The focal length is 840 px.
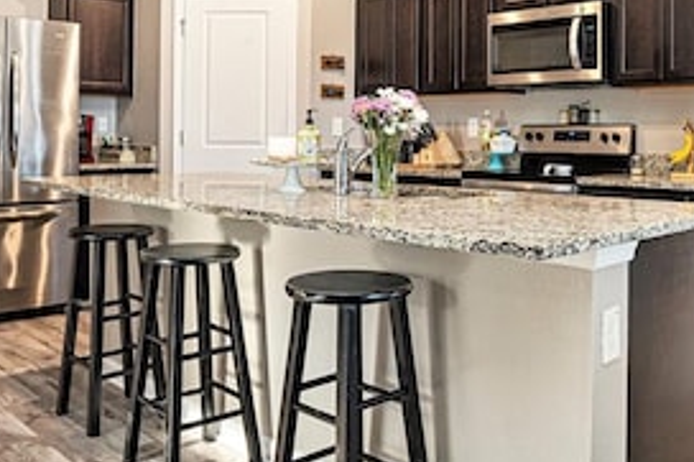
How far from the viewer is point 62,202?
5370mm

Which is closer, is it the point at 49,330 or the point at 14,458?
the point at 14,458

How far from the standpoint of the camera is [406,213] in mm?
2333

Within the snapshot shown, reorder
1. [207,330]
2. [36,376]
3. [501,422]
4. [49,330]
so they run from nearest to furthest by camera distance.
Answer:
[501,422] < [207,330] < [36,376] < [49,330]

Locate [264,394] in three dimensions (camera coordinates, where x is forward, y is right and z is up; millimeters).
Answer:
(3028, -278, -548)

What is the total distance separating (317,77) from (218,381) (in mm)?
2935

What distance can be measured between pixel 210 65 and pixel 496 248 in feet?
14.1

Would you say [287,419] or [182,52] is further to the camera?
[182,52]

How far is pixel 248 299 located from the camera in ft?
10.1

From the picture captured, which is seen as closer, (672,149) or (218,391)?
(218,391)

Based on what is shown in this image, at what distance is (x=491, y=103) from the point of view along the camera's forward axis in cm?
549

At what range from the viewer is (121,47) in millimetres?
6001

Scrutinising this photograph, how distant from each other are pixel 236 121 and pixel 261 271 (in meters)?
2.89

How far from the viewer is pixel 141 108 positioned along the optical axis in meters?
6.02

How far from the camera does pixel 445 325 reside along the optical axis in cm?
232

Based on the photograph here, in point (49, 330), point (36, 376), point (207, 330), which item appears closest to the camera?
point (207, 330)

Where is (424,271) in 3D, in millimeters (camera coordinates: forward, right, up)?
(2360, 220, -106)

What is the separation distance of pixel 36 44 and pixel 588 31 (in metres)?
3.24

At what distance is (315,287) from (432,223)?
1.23ft

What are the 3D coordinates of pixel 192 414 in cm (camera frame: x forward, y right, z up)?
(333, -57, -67)

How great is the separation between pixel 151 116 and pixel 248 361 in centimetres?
321

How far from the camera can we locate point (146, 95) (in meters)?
5.92

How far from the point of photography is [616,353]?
204 centimetres
